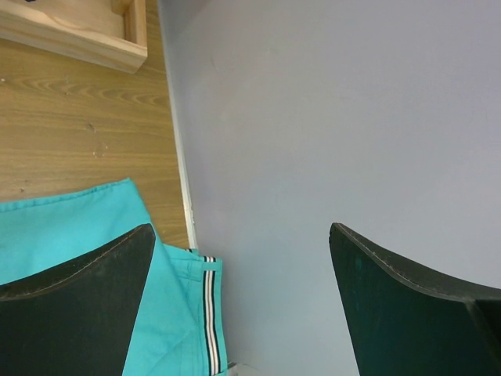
Query: Along the gripper's pointing direction, would the teal cloth at (45,231) lie beyond a 5 centimeters advance?
Result: yes
Query: how far sideways is the teal cloth at (45,231) from the tool tip
Give it in centimeters.
Result: 22.2 centimeters to the left
